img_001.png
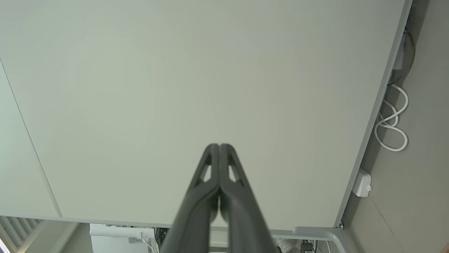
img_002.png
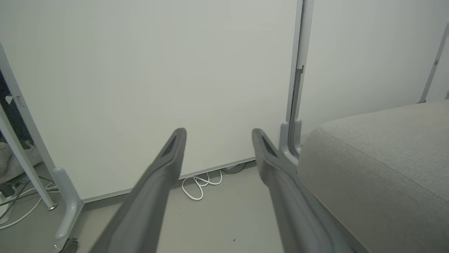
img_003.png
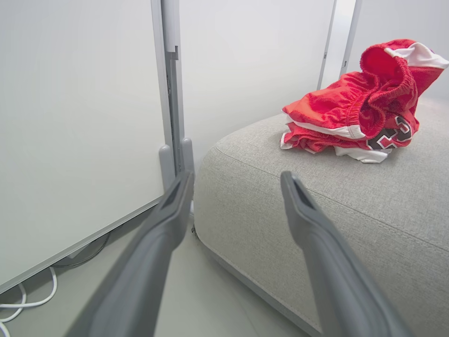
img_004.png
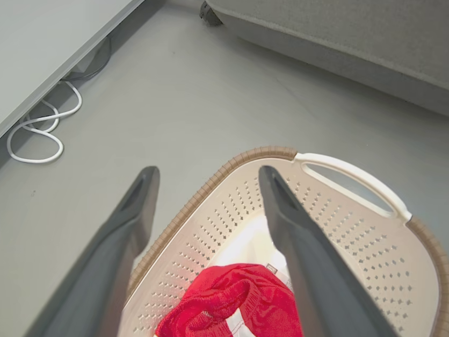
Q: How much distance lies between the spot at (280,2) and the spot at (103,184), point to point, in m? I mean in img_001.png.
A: 0.871
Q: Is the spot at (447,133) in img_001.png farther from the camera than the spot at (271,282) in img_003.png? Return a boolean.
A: True
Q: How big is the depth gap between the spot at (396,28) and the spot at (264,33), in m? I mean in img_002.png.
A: 0.182
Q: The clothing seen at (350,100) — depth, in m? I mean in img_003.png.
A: 0.322
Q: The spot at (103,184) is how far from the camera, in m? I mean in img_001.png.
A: 0.909
